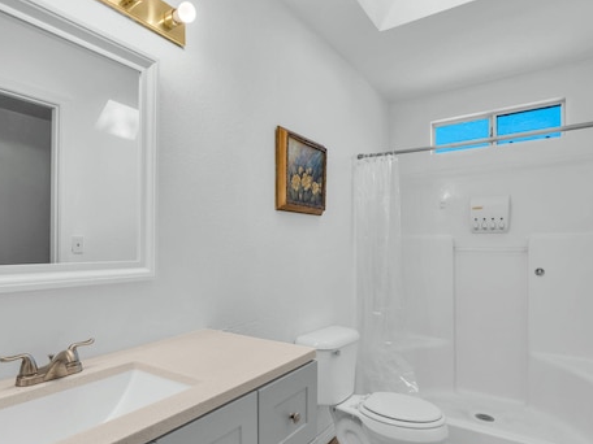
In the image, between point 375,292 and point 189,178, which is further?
point 375,292

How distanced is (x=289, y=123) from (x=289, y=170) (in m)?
0.27

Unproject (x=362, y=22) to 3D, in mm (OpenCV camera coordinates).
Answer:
(352, -1112, 2326)

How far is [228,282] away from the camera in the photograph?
1640 millimetres

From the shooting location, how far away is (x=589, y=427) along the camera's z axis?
2403mm

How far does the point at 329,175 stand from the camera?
100 inches

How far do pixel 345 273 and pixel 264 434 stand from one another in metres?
1.74

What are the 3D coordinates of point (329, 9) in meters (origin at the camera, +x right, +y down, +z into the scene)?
(0.16, -1.12, 2.19)

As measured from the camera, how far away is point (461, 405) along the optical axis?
2867 mm

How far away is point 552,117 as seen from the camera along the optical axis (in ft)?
10.4

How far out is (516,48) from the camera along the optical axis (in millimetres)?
2744

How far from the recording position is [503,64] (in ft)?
9.70

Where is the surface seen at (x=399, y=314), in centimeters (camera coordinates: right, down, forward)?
(67, 62, 263)

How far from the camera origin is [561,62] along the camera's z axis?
2992 millimetres

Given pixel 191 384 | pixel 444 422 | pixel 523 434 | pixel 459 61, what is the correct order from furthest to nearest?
pixel 459 61 → pixel 523 434 → pixel 444 422 → pixel 191 384

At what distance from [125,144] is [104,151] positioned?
0.25 ft

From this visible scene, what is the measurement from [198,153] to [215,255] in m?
0.41

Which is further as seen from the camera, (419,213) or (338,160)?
(419,213)

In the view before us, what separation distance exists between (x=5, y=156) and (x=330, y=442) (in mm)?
2342

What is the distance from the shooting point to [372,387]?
2561 mm

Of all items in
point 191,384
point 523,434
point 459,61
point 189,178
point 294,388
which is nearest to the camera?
point 191,384

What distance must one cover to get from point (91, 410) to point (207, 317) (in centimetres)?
61

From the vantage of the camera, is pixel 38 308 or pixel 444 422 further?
pixel 444 422
